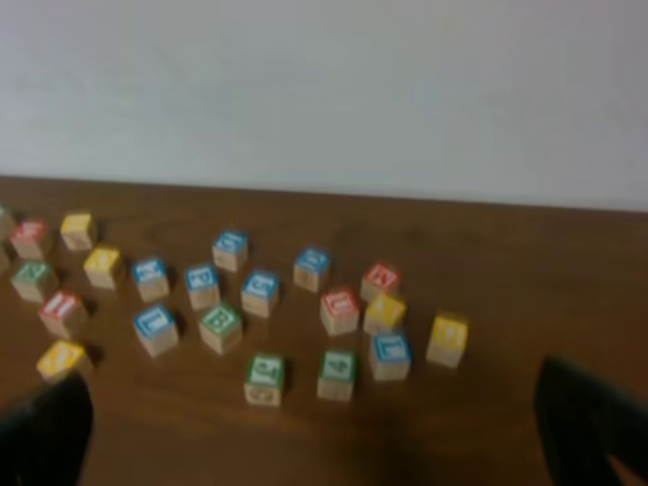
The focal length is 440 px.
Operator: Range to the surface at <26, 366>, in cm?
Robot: 40.1
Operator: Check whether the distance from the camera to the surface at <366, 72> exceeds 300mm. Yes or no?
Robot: yes
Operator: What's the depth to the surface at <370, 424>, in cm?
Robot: 38.1
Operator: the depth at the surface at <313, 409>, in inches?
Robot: 15.2
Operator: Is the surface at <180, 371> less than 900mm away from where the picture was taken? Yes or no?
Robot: yes
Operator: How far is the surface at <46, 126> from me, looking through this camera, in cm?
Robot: 57.5
